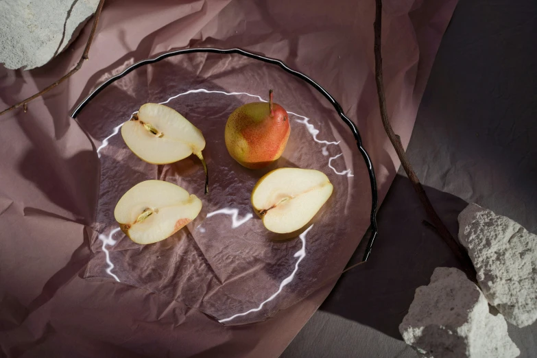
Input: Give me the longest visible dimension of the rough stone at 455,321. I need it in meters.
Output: 0.10 meters
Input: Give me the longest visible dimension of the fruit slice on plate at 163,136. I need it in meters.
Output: 0.09 meters
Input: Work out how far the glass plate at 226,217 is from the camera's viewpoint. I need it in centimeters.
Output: 68 centimeters
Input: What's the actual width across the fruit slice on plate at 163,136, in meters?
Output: 0.05 meters
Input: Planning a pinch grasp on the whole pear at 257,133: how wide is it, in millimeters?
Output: 63 millimeters
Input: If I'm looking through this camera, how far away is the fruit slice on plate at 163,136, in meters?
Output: 0.66 meters
